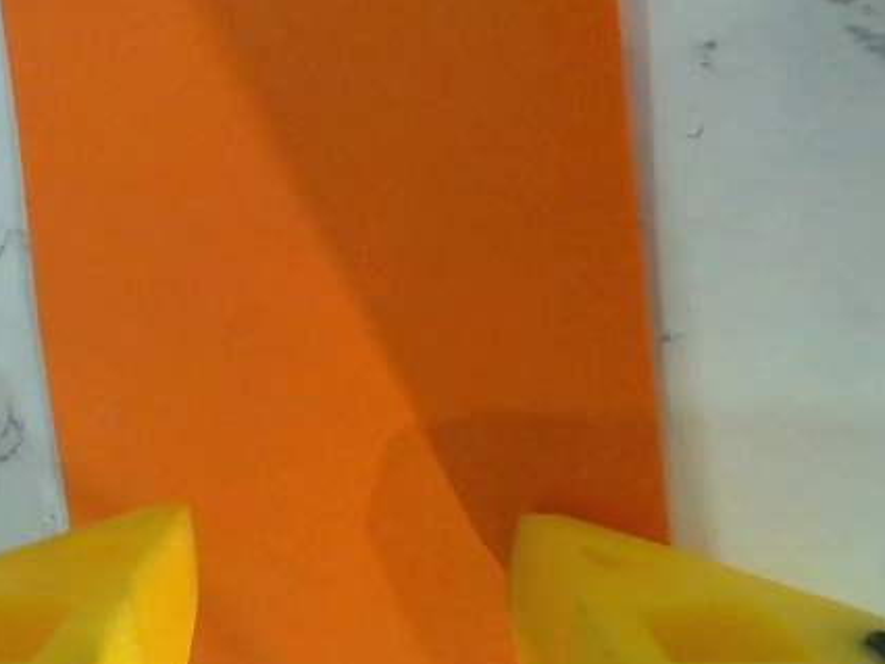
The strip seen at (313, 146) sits five centimetres from the gripper's fingertips.
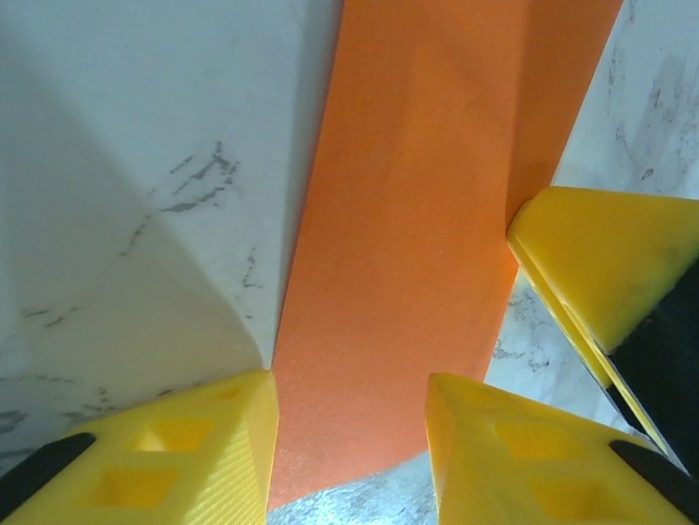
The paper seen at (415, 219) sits four centimetres from the gripper's fingertips.
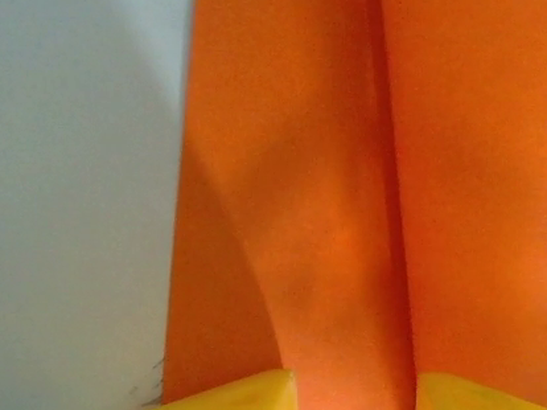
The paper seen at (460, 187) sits four centimetres from the gripper's fingertips.
